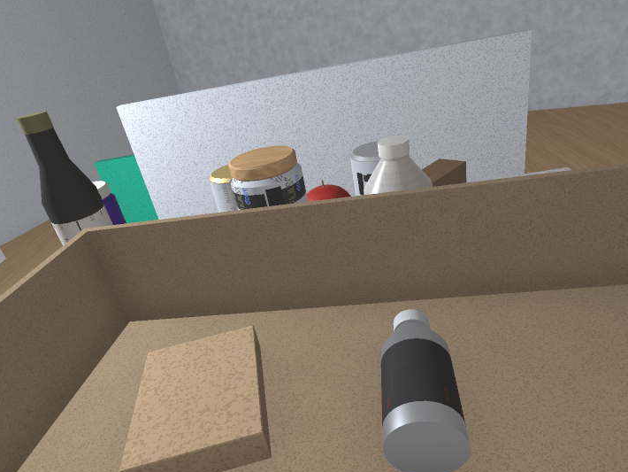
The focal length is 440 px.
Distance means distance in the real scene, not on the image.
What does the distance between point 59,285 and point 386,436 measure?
321 millimetres

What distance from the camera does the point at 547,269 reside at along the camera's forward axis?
0.41 metres

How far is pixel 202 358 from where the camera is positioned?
378 mm

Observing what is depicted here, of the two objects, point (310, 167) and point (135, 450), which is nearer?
point (135, 450)

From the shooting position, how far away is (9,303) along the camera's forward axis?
1.151 ft

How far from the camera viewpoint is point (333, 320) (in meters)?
0.44

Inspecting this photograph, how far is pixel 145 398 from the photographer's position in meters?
0.35

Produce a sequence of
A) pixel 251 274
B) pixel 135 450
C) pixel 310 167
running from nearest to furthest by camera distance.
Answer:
pixel 135 450
pixel 251 274
pixel 310 167

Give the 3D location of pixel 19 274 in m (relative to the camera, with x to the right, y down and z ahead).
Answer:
(-1.467, 0.194, 2.184)

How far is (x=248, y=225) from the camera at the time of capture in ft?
1.39

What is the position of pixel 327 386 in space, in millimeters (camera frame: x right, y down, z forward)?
(11, 125, 361)

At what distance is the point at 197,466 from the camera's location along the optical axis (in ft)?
0.98

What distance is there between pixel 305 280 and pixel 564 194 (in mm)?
247

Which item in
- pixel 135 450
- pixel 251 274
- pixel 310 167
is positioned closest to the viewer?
pixel 135 450

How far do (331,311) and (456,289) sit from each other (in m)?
0.13

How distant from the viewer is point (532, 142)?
8.383 feet

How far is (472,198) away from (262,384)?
0.791 feet

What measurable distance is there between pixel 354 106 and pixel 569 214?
521 mm

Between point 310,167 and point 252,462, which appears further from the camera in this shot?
point 310,167

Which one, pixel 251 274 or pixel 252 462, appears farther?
pixel 251 274

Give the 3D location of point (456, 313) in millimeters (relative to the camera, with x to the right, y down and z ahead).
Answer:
(135, 74, 412)

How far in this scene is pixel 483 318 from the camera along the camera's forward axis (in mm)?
400

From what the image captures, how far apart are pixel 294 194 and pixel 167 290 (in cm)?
17.2
